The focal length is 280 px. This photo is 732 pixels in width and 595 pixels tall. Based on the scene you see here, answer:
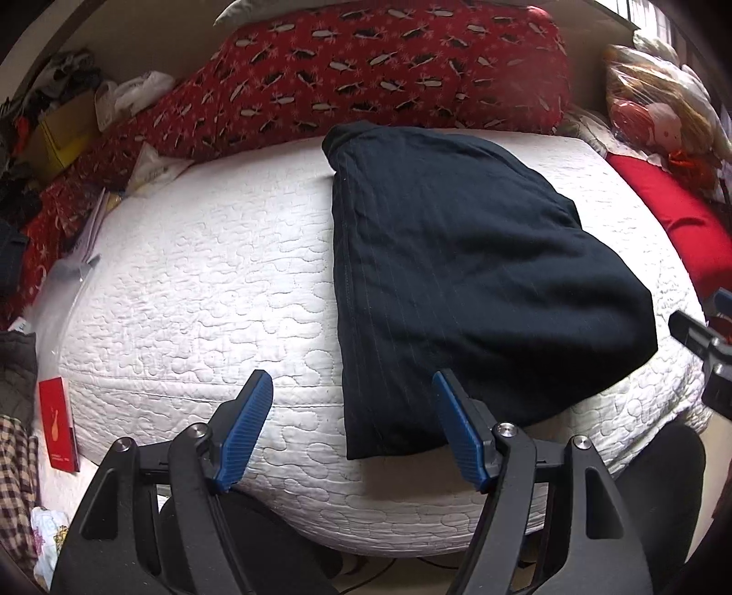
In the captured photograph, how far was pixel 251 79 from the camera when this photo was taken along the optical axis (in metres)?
0.391

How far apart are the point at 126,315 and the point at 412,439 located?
390 mm

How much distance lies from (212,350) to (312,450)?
14.0 cm

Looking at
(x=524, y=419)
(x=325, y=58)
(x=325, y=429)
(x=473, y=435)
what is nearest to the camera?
(x=473, y=435)

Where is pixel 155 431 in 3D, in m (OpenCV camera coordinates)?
(-0.209, 0.137, 0.209)

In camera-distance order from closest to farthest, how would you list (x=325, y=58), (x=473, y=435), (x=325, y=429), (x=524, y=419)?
1. (x=473, y=435)
2. (x=524, y=419)
3. (x=325, y=429)
4. (x=325, y=58)

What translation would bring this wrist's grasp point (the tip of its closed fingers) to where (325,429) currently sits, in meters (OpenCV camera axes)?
(-0.025, 0.064, 0.067)

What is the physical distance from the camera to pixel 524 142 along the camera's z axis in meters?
0.423

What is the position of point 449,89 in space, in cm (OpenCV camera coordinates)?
(18.1, -41.5, 42.1)

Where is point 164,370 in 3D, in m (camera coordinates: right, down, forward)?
(-0.212, 0.078, 0.246)

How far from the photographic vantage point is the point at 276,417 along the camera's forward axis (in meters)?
0.206

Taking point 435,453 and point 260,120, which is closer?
point 435,453

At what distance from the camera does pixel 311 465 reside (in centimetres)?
18.4

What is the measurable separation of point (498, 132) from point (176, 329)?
66.2 cm

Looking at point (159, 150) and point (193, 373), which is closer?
point (193, 373)

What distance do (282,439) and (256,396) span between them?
12.6 cm

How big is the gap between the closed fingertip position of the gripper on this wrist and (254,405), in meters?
0.054

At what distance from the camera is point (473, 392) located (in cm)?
14.8

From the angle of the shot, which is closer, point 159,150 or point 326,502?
point 326,502

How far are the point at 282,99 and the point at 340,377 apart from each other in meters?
0.524

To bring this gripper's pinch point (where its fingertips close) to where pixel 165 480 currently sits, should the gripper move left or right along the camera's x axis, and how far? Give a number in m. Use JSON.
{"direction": "left", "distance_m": 0.056}

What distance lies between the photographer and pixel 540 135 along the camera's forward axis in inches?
17.54

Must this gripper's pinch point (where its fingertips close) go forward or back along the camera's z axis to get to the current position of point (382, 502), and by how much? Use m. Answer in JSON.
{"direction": "forward", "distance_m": 0.034}

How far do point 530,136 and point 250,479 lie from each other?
721 mm

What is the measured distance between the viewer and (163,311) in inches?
11.33

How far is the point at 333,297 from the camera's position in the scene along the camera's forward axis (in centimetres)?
25.6

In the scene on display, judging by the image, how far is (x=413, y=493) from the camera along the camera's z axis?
0.165 m
